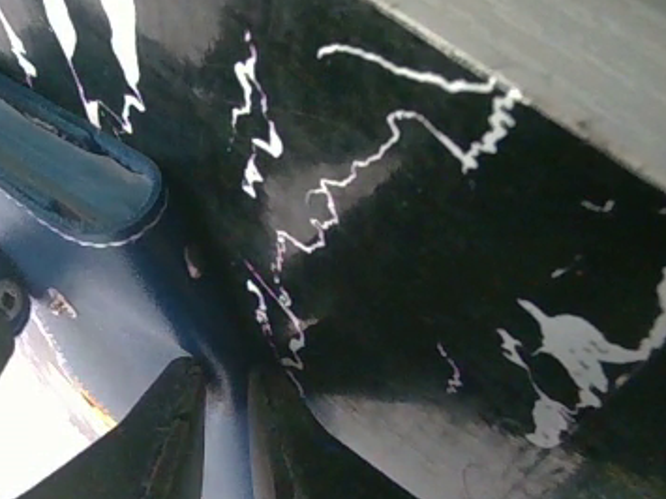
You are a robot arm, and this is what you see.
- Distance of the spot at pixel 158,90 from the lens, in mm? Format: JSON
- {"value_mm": 101}
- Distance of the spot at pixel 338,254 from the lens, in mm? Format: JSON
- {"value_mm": 94}
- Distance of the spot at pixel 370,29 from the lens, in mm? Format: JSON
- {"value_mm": 64}
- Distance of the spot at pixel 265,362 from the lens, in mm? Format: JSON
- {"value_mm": 138}
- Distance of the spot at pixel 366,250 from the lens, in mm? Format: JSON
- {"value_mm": 89}
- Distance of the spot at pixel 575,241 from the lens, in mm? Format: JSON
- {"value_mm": 64}
